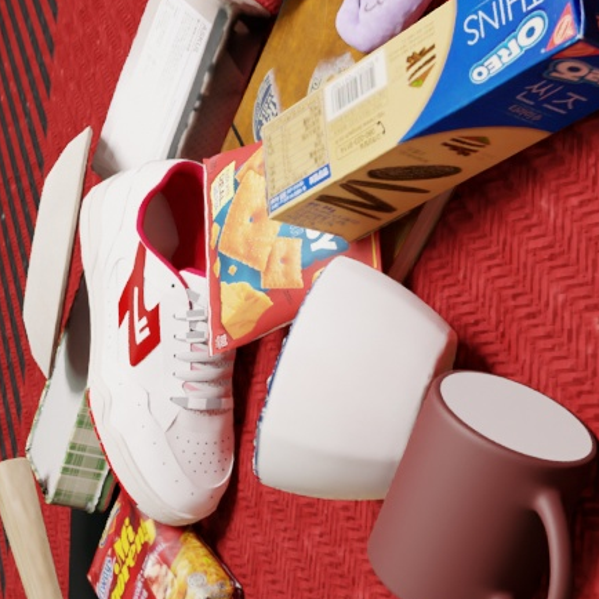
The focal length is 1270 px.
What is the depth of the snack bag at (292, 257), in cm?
72.2
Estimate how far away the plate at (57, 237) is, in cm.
93.5
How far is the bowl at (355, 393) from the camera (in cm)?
60.0
